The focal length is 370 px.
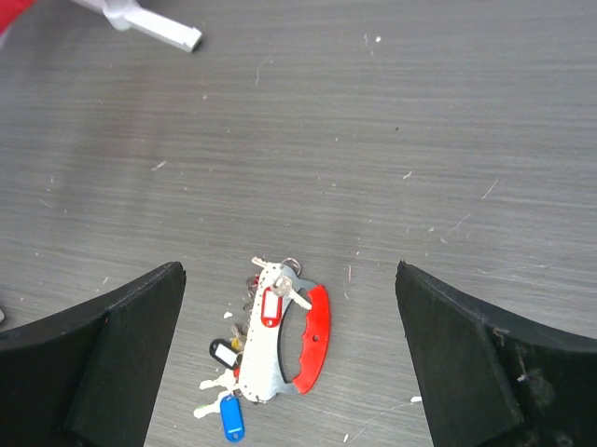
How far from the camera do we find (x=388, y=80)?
1.580ft

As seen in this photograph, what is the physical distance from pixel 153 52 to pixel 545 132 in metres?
0.58

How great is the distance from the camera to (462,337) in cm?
9.1

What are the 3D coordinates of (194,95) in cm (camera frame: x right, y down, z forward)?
(-14.9, -19.9, 54.8)

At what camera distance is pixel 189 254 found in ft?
1.55

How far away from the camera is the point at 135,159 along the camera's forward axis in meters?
0.54

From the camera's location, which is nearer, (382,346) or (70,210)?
(382,346)

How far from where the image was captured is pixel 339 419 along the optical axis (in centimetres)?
37.8

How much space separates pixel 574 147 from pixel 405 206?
0.20 m

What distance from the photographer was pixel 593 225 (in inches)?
14.87

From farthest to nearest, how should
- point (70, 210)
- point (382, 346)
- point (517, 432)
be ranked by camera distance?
point (70, 210) > point (382, 346) > point (517, 432)

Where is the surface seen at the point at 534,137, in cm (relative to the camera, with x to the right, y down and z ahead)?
(27.8, -10.4, 41.8)

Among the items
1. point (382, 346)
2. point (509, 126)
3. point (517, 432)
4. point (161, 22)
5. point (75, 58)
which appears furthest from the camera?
point (75, 58)

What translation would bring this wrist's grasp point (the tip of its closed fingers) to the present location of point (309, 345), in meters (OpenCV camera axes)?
(0.019, 0.110, 0.250)

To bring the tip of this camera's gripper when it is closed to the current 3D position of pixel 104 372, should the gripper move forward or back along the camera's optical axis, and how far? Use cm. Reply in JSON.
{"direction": "back", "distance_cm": 6.1}

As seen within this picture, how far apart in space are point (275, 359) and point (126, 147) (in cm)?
38.3

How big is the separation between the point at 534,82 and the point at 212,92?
426 mm

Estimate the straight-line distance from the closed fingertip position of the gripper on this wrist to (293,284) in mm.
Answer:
280

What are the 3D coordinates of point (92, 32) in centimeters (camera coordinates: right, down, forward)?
(-35.7, -34.8, 64.4)

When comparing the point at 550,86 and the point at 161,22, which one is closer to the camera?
the point at 550,86

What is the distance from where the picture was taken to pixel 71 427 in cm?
7.6

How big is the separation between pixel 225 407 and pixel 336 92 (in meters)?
0.41

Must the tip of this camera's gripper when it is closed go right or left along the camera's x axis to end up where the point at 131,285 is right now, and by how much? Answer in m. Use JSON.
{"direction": "left", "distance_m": 0.049}

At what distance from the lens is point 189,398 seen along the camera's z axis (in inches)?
16.49

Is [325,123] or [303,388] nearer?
[303,388]

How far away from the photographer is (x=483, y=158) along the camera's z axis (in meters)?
0.42

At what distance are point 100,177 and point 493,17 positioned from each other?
59.0cm
